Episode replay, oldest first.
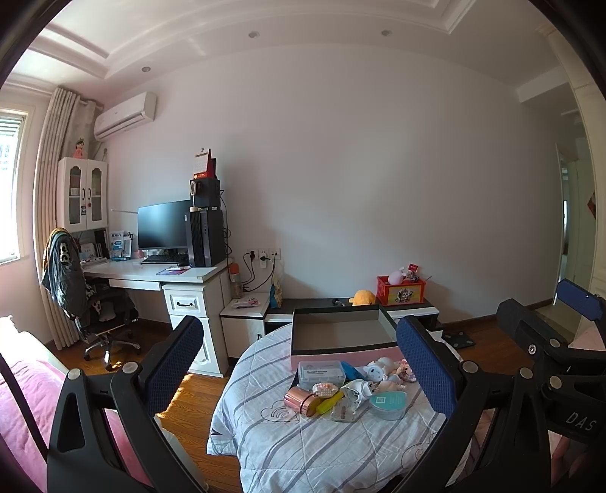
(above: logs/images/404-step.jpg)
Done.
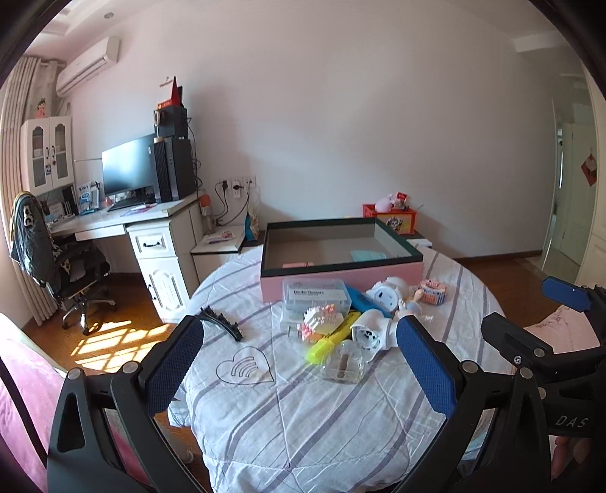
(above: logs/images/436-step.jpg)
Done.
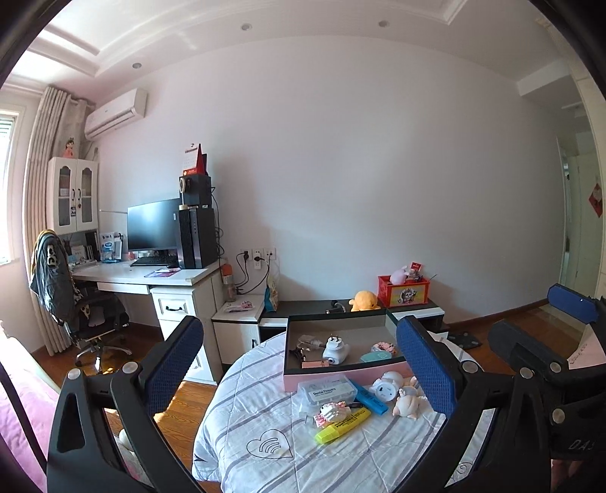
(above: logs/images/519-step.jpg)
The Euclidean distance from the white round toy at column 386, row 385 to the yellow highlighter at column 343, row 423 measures 9.9 cm.
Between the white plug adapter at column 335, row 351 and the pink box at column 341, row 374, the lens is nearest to the pink box.
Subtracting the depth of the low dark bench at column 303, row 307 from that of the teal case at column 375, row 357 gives -112.0 cm.
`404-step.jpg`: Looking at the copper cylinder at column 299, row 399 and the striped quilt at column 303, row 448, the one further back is the copper cylinder.
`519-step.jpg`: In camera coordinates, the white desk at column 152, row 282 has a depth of 114.0 cm.
